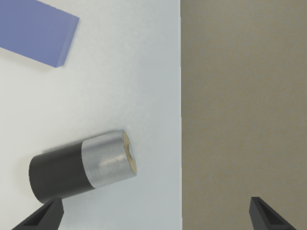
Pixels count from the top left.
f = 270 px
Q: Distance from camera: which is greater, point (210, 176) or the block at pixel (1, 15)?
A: point (210, 176)
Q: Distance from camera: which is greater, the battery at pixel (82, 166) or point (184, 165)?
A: point (184, 165)
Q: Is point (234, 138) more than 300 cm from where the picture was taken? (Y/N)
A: N
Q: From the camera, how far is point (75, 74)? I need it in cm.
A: 19.0 cm
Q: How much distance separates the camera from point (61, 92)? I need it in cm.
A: 19.3 cm
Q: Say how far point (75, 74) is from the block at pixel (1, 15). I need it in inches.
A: 2.1 in
